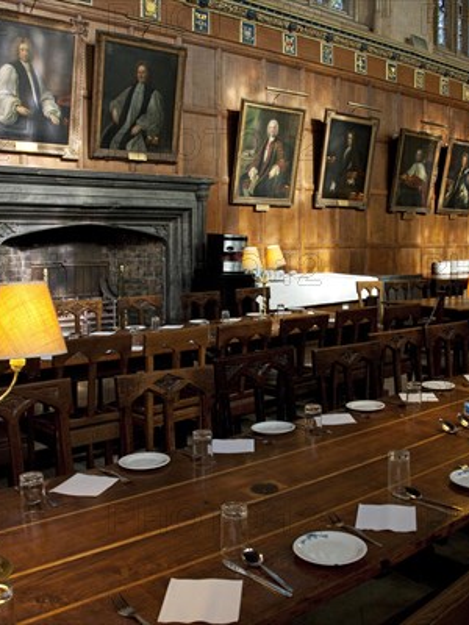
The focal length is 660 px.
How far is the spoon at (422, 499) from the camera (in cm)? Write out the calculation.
Edge pixels: (393, 490), (461, 509)
Real size across the line of sight: about 22.6 cm
Size in pixels = sqrt((461 - 393)^2 + (509 - 490)^2) = 71 px
Depth = focal length * real size / size in pixels = 660 * 22.6 / 71 = 210.1 cm
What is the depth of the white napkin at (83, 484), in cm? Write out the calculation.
Edge pixels: (50, 492), (117, 479)
Real size across the line of sight: about 22.9 cm
Size in pixels = sqrt((117 - 50)^2 + (492 - 479)^2) = 68 px
Depth = focal length * real size / size in pixels = 660 * 22.9 / 68 = 222.3 cm
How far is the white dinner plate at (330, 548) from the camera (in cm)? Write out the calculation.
Edge pixels: (291, 548), (367, 548)
Real size across the line of sight: about 20.2 cm
Size in pixels = 367 - 291 = 76 px
Depth = focal length * real size / size in pixels = 660 * 20.2 / 76 = 175.4 cm
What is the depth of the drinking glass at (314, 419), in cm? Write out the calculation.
Edge pixels: (312, 403), (314, 435)
Real size across the line of sight: about 13.9 cm
Size in pixels = sqrt((314 - 312)^2 + (435 - 403)^2) = 32 px
Depth = focal length * real size / size in pixels = 660 * 13.9 / 32 = 286.7 cm
